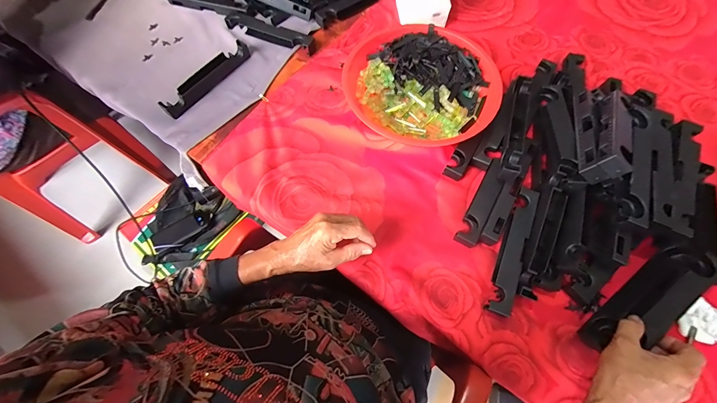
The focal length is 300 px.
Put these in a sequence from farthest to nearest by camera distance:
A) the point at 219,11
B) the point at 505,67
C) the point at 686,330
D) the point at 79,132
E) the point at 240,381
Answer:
the point at 79,132, the point at 219,11, the point at 505,67, the point at 686,330, the point at 240,381

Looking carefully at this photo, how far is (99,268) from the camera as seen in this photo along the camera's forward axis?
4.919ft

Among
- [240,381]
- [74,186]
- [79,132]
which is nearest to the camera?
[240,381]

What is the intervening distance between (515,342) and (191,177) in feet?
2.36

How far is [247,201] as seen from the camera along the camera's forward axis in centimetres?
49.5

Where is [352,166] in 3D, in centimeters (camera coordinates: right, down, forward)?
(-1.1, -6.0, 51.6)

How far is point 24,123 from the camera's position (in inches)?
28.11

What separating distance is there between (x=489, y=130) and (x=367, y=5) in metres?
0.41

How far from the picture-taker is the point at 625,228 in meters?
0.43

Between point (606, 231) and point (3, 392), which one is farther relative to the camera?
point (606, 231)

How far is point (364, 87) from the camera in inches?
20.89

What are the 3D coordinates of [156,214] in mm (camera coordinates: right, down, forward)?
(-645, 41, 969)

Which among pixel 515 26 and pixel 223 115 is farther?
pixel 515 26

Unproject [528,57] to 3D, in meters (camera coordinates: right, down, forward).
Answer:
(0.339, -0.289, 0.606)

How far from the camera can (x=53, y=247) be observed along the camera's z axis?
1.42 meters

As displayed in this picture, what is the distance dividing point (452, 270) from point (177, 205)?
2.941ft

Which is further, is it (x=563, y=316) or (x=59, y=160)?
(x=59, y=160)

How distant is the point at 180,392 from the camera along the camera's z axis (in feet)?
0.73

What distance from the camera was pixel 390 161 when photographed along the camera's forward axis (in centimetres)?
51.3

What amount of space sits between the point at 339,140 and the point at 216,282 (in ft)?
0.97

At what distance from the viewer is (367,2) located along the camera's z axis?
2.210ft

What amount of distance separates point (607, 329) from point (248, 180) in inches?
21.79

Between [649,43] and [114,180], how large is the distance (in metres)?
1.67
